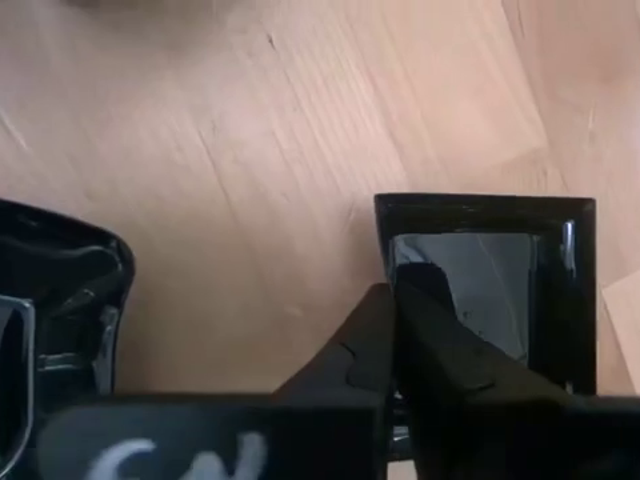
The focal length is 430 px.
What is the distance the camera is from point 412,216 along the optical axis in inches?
4.28

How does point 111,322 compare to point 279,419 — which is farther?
point 111,322

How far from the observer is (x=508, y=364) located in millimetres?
65

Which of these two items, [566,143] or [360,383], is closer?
[360,383]

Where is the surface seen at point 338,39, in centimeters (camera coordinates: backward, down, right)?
(-11.4, -5.3, 0.5)

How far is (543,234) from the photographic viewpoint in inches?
4.21

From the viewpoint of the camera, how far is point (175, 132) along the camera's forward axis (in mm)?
107

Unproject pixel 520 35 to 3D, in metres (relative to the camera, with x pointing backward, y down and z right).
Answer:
(-0.122, -0.060, 0.059)

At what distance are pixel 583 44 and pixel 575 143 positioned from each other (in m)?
0.031

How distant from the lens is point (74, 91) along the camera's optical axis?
10.4 centimetres

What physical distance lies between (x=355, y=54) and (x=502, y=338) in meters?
0.085

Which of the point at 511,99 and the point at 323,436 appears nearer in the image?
the point at 323,436

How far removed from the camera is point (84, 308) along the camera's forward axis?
9.4cm

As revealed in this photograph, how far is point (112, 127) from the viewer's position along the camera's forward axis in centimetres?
10.5

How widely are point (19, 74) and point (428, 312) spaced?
105 millimetres

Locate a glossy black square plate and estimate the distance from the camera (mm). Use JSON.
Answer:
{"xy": [490, 288], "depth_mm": 110}

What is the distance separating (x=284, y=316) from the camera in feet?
0.360

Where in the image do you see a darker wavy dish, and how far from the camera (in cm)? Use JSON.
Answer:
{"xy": [10, 320], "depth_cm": 9.7}
